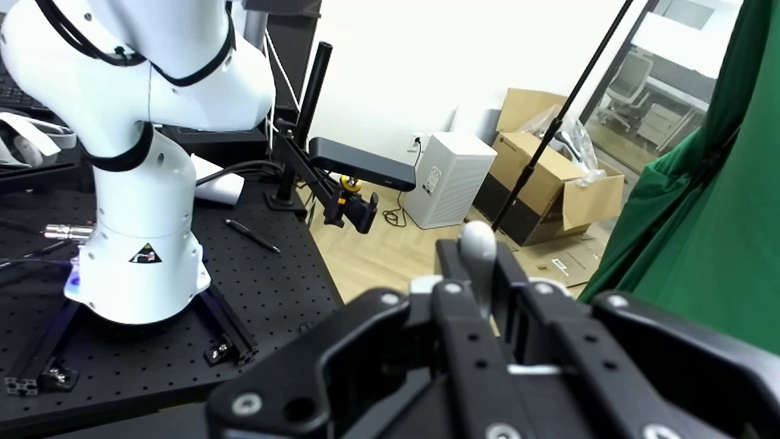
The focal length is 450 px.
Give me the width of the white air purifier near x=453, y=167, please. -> 14.6 inches
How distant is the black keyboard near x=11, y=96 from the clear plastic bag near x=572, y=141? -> 111.7 inches
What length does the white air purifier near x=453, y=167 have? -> 23.1 inches
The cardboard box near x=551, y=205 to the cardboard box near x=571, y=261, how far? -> 17.1 inches
